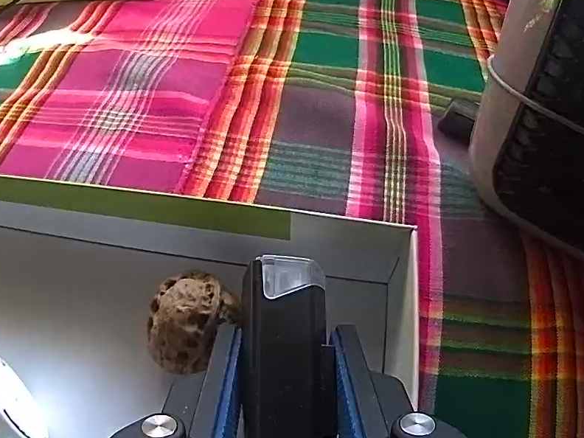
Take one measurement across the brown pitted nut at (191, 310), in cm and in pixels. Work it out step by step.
Real size: about 3.2 cm
Opposite edges: (157, 365), (214, 276)
Apparent size = sqrt((214 - 157)^2 + (365 - 276)^2) = 106 px
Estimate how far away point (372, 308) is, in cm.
15.0
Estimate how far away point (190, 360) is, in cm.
12.4
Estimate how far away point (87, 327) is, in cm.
14.6
